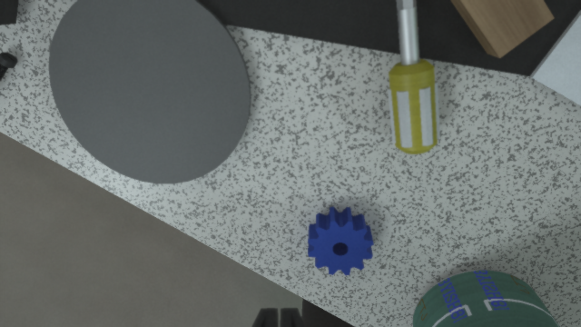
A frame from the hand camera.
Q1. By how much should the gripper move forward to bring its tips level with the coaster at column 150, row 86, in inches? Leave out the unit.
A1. 4.2

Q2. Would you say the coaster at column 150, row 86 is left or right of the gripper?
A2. left

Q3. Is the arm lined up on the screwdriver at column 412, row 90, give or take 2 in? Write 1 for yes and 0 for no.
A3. 0

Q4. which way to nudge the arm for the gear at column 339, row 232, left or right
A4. right

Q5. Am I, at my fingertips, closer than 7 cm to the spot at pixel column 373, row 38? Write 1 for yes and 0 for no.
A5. 0

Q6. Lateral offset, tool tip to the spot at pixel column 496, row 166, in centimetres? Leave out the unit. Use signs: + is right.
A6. 10.8

